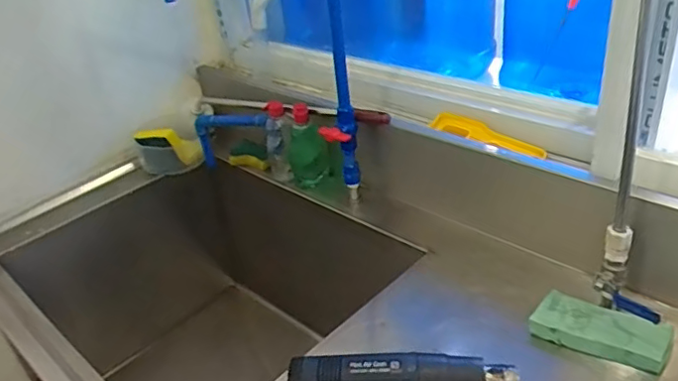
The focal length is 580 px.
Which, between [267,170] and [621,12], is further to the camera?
[267,170]

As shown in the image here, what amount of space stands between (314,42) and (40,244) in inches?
28.87

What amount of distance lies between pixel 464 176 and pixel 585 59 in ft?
1.036

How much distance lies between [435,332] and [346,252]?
1.086 feet

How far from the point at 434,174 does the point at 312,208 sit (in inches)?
10.67

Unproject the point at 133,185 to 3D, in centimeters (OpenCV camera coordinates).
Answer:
(-41.2, -1.1, 116.7)

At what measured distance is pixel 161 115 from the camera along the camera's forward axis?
1.237 metres

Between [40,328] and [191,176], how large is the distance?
43.7cm

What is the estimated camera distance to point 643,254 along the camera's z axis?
2.544 ft

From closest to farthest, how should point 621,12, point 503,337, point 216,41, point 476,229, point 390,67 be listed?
point 621,12 → point 503,337 → point 476,229 → point 390,67 → point 216,41

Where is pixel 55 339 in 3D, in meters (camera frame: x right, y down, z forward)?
(-0.381, 0.200, 0.781)

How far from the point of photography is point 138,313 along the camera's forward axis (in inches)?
48.30

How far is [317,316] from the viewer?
1.099 meters

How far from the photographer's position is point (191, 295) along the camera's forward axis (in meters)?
1.318

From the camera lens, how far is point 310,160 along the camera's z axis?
110.7 cm

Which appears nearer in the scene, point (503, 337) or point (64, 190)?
point (503, 337)

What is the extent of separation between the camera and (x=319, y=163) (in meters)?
1.118

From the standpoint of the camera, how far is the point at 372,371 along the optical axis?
636mm

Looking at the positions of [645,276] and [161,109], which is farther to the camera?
[161,109]

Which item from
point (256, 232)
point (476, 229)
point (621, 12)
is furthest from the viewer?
point (256, 232)

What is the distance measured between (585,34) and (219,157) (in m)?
0.727

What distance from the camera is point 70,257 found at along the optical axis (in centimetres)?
104.0

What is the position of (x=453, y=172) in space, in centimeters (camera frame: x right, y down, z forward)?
(18.1, -2.9, 92.2)
